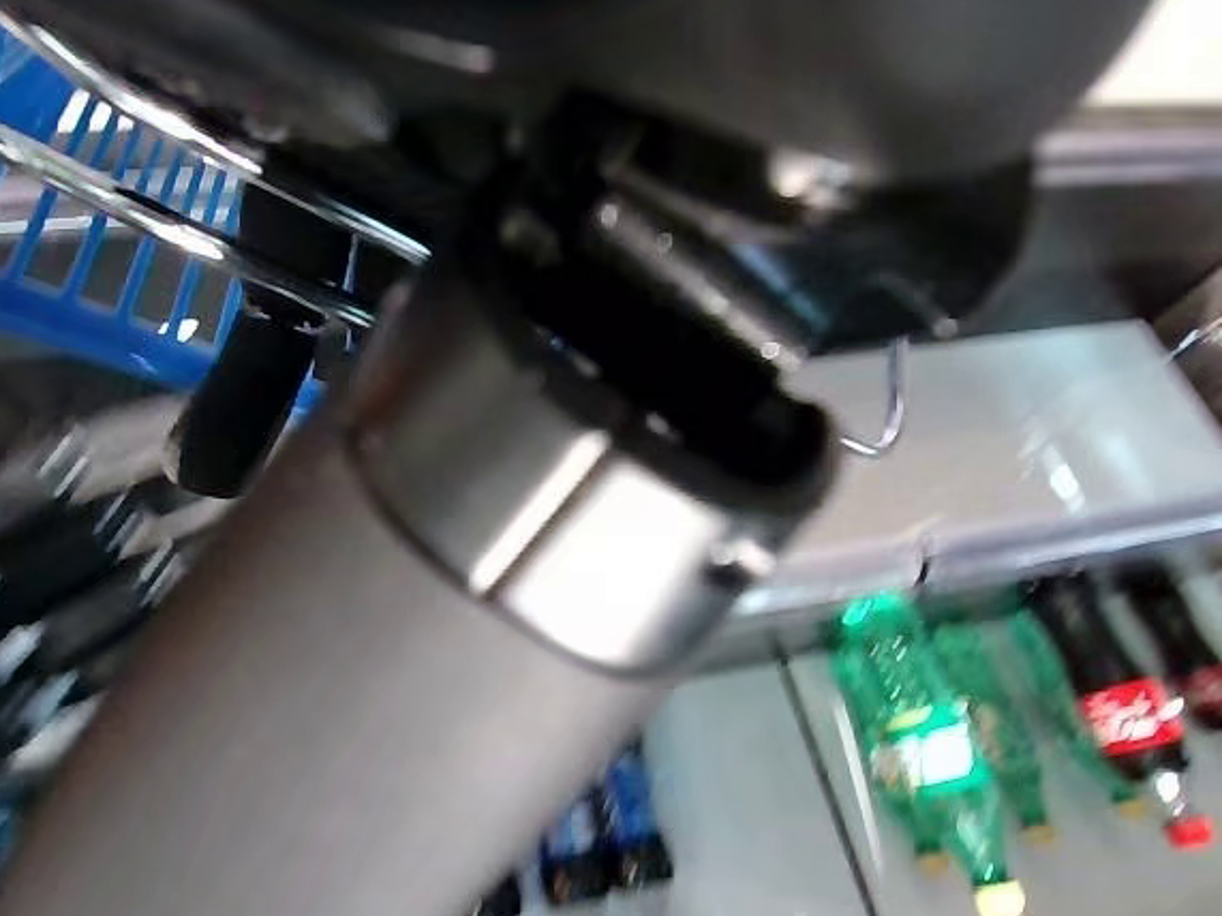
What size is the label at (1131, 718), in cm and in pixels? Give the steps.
Physical size: about 5.2 cm
Edge pixels: (1123, 683), (1139, 749)
Size in the image = sqrt((1139 - 1123)^2 + (749 - 683)^2) = 68 px
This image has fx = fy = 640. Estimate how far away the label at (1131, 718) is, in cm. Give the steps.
Distance = focal length * physical size / size in the image = 640 * 5.2 / 68 = 48.9 cm
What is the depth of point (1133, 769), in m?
0.511
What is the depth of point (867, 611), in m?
0.537
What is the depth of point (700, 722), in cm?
72.1
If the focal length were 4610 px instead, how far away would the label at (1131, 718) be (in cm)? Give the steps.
Distance = focal length * physical size / size in the image = 4610 * 5.2 / 68 = 352.5 cm
